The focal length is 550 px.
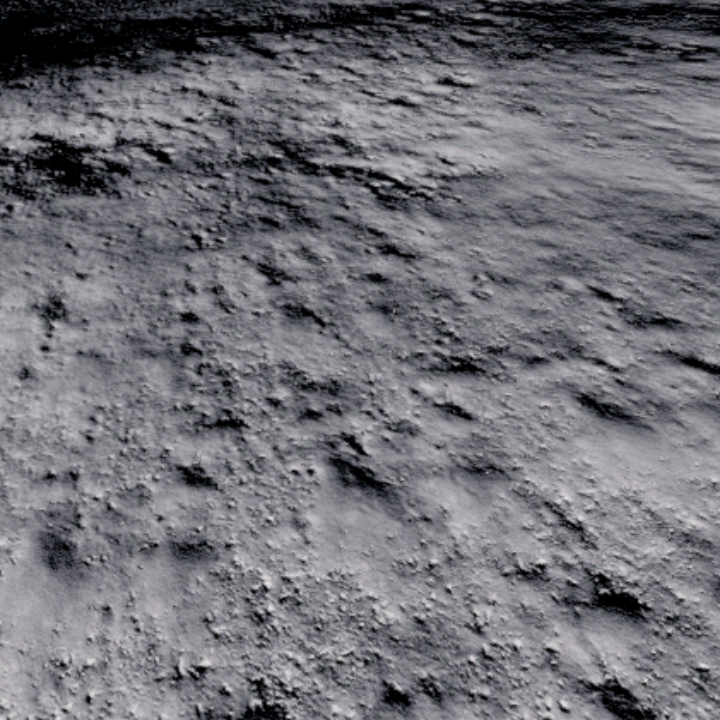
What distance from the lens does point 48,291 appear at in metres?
12.7

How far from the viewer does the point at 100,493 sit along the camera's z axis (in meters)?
8.35

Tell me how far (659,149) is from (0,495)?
18.7 meters

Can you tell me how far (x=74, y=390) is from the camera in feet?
32.9

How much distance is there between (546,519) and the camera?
772cm

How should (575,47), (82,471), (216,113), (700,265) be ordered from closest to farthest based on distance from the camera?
(82,471) → (700,265) → (216,113) → (575,47)

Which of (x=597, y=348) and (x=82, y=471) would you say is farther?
(x=597, y=348)

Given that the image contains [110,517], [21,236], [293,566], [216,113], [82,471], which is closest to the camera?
[293,566]

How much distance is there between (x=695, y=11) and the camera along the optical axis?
2655 cm

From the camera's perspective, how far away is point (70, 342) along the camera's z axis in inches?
438

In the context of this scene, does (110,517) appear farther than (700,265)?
No

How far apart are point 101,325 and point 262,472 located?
18.3 ft

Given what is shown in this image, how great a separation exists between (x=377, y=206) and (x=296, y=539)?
9.65 metres

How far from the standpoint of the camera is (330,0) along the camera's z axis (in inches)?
1338

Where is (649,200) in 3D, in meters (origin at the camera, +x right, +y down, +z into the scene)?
(7.53, -4.20, 14.03)

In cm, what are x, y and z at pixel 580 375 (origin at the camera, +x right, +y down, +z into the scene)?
(378, 20, 963)

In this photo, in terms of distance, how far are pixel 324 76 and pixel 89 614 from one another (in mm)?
23288

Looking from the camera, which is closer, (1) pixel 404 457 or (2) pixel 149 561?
(2) pixel 149 561

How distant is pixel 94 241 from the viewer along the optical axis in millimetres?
14305

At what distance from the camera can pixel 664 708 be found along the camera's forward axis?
20.2ft

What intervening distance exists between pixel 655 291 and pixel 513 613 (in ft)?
24.5

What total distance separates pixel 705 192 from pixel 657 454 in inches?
376

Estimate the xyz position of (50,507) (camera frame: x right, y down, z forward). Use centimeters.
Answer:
(-452, 209, 823)
